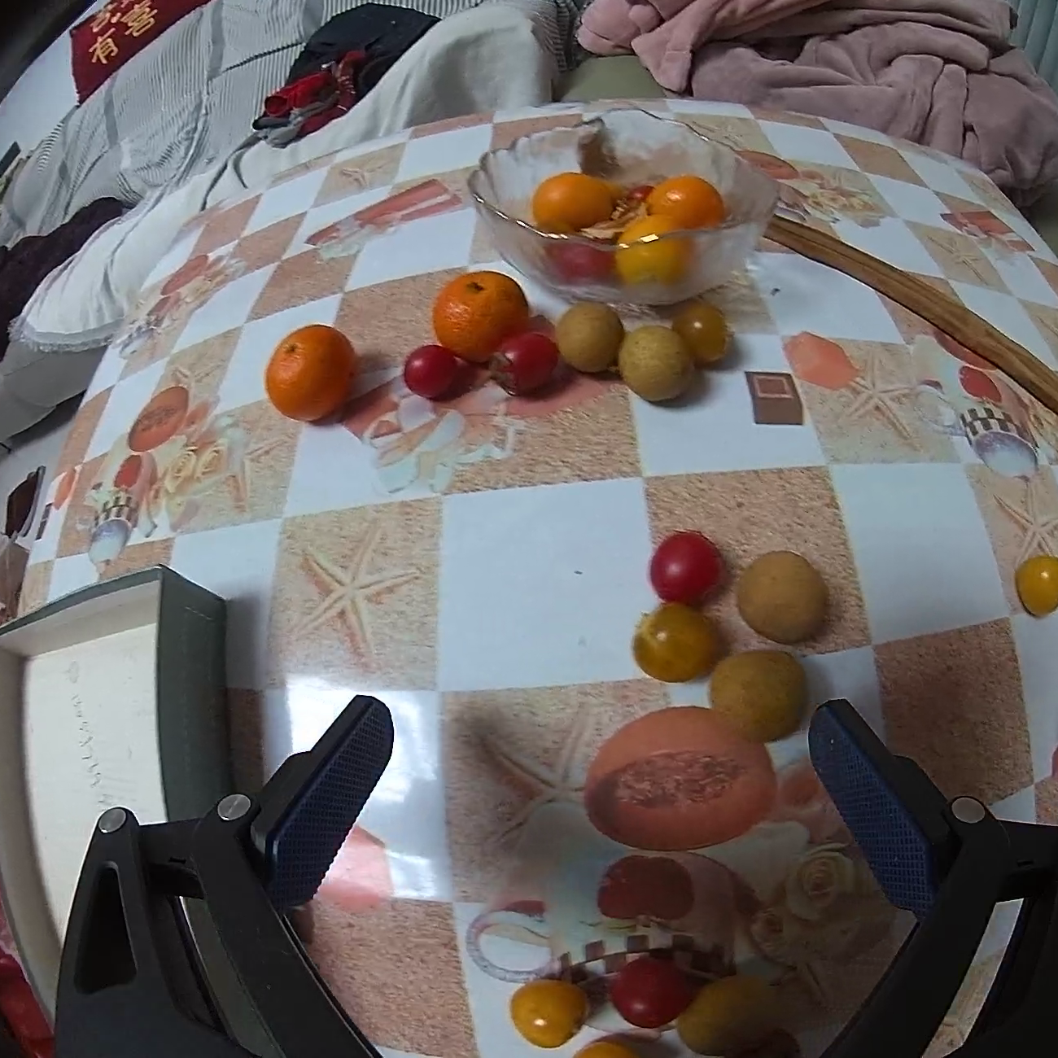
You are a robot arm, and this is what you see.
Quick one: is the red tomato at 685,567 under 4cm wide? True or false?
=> True.
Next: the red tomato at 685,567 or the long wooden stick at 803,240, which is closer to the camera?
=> red tomato
